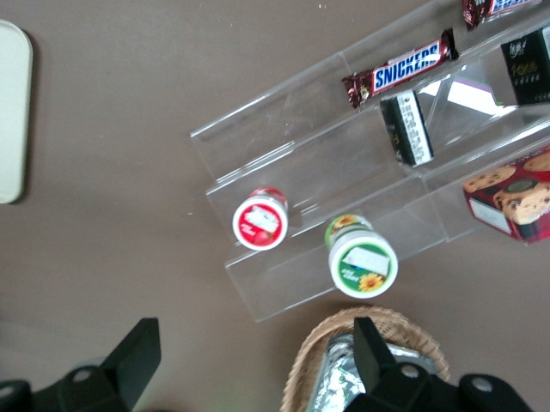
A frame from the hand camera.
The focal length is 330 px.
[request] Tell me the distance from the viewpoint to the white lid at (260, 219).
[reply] 33.0 centimetres
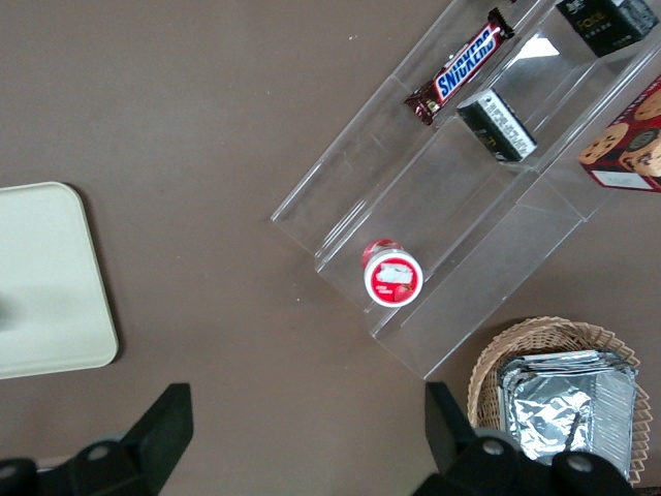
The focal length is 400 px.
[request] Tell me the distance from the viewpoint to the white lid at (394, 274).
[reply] 37.4 centimetres
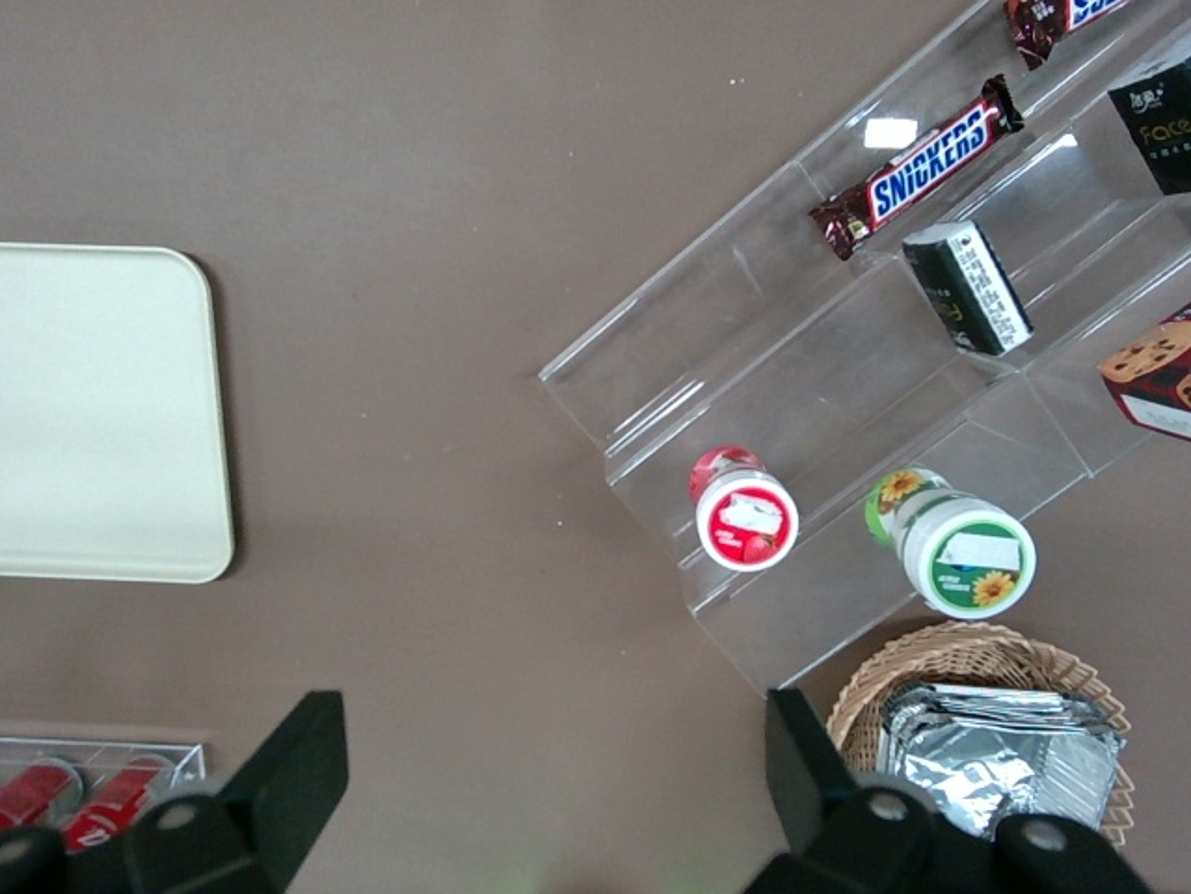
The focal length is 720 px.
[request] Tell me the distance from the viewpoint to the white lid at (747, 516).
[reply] 38.9 centimetres
